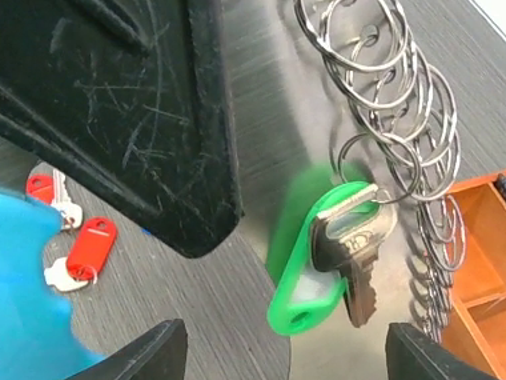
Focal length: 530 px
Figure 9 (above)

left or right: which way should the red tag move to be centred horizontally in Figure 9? Right
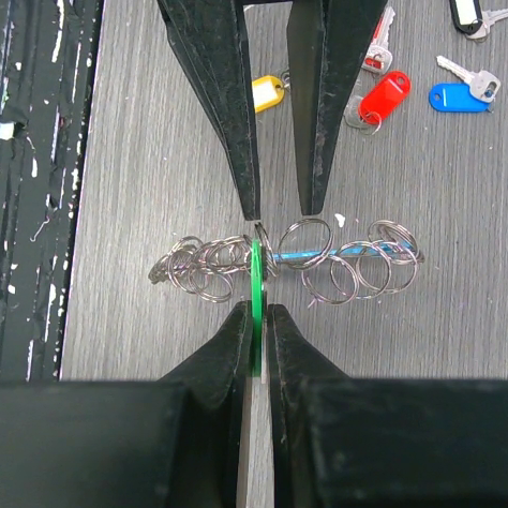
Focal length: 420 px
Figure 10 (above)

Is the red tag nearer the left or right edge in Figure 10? Right
